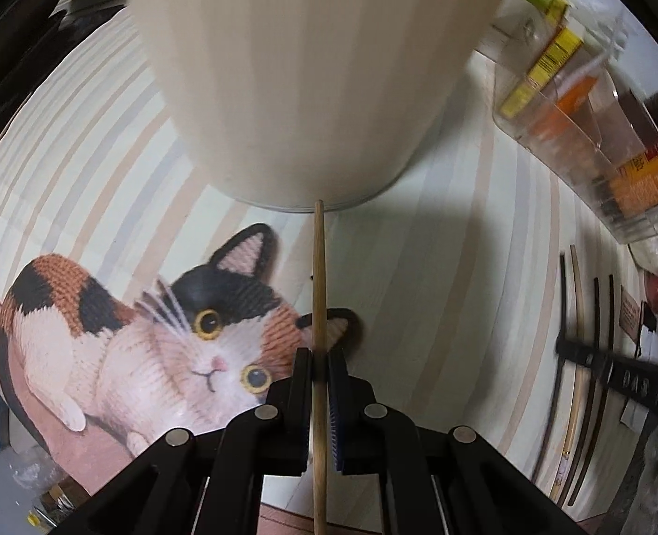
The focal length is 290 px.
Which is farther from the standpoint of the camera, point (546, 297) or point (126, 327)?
point (546, 297)

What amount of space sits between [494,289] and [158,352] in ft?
0.694

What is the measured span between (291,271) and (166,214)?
8.6 cm

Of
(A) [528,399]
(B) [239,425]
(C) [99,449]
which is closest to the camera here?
(B) [239,425]

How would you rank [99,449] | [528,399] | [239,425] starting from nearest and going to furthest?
[239,425] < [99,449] < [528,399]

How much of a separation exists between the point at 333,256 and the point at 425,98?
0.096 meters

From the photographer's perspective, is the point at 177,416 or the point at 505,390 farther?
the point at 505,390

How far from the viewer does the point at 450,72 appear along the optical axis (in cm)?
8.6

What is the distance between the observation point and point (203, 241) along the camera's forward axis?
15.2cm

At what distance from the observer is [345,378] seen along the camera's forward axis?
0.095 m

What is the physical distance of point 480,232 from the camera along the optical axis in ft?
0.580

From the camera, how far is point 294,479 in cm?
12.8

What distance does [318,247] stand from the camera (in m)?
0.139

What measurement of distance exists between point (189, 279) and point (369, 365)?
11.0 centimetres

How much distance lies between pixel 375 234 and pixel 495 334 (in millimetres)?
103

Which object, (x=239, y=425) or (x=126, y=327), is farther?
(x=126, y=327)

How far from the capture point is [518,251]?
179 mm

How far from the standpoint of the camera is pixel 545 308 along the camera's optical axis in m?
0.172

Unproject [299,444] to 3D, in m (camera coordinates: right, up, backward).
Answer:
(-0.007, -0.047, -0.066)

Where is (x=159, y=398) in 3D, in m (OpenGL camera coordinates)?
(-0.095, -0.073, -0.128)

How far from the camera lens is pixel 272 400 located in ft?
0.281

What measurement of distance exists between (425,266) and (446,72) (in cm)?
11.0

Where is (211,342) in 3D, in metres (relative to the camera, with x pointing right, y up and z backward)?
(-0.062, -0.040, -0.140)
